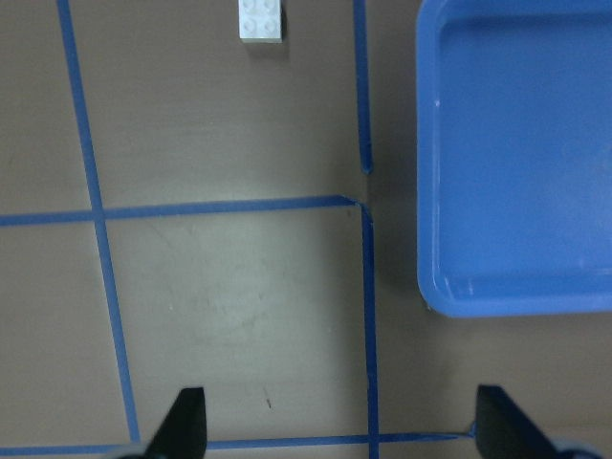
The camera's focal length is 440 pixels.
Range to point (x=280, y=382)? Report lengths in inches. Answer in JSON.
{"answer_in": 17.2}

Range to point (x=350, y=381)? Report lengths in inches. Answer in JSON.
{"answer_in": 17.2}

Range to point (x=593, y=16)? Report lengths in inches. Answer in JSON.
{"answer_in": 14.1}

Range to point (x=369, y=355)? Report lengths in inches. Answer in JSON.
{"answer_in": 16.9}

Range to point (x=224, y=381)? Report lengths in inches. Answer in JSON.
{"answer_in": 17.2}

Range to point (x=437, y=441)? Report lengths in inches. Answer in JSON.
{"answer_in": 17.7}

